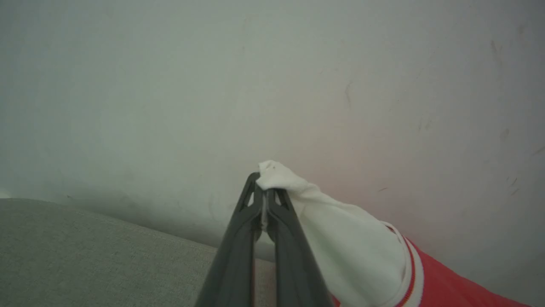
Q: What distance is the pale wall @ 213,85 from the camera at? (in millimetres) Leave out the unit.
A: 244
Q: What distance separates the surface at 410,106 from the camera? (in millimetres) Leave out the unit.
A: 228
Q: please estimate depth for the surface at 382,68
(in millimetres) Leave out the unit.
A: 212
Q: i need the depth for the surface at 327,178
(in millimetres) Leave out the unit.
A: 293
Q: Is the surface at 35,108 at less than 500 millimeters from the camera?
A: yes
Q: Work out how far the pale wall @ 213,85 is from the surface at 327,178. (in millimetres) Leave out the unit.
A: 191
